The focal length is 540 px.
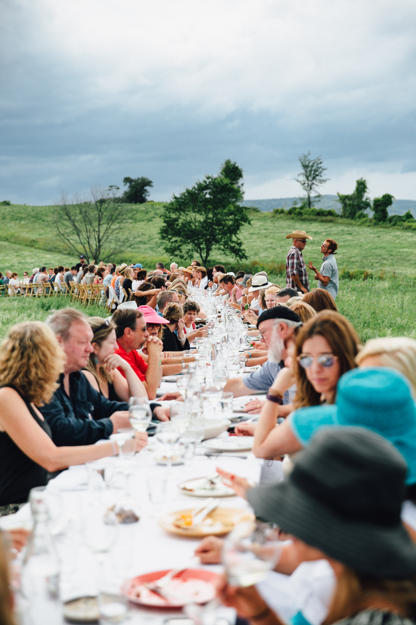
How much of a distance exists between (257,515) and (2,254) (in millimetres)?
47316

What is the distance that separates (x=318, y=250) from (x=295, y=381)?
37666 mm

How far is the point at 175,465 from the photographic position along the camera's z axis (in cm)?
238

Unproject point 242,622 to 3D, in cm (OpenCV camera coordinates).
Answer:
(9, 84, 146)

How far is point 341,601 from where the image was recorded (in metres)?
1.05

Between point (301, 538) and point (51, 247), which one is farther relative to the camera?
point (51, 247)

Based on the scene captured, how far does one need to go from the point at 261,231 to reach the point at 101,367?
150 ft

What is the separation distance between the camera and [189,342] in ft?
22.5

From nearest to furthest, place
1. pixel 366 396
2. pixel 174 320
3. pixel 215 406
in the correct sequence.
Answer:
pixel 366 396 < pixel 215 406 < pixel 174 320

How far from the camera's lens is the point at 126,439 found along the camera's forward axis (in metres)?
2.25

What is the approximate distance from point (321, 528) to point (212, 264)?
37.7 m

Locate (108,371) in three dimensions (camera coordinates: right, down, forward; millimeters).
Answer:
(-691, 411, 3758)

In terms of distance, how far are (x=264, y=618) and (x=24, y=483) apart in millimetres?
1594

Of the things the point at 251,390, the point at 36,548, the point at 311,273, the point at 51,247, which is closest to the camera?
the point at 36,548

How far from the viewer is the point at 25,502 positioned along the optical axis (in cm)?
244

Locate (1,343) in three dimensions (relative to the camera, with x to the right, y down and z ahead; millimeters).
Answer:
(-946, 142, 2469)

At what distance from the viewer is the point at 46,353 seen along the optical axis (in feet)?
7.99

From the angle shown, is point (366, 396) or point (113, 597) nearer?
point (113, 597)

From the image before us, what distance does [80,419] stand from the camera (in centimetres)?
294

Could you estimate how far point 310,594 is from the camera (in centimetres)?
132

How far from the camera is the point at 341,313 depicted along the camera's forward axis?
44.2 ft

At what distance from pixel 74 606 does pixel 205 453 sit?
4.40 ft

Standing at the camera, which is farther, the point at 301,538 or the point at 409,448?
the point at 409,448
